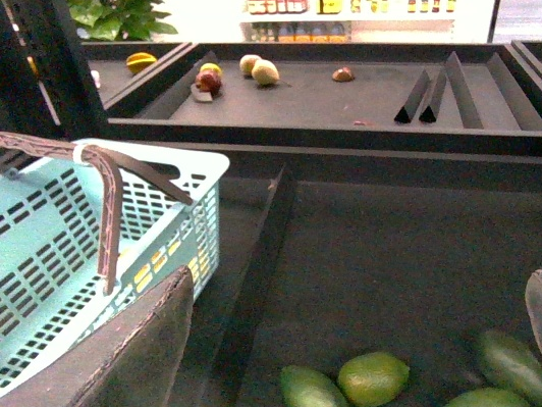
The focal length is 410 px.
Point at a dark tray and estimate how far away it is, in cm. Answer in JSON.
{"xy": [409, 252], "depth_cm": 69.8}
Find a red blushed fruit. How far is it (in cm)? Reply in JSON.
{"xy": [211, 77], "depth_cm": 121.3}
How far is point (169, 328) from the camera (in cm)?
8.4
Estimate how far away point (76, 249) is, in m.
0.64
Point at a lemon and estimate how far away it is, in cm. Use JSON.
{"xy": [372, 379], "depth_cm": 45.4}
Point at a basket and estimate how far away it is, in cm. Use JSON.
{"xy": [66, 281], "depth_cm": 63.0}
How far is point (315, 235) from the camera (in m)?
0.74
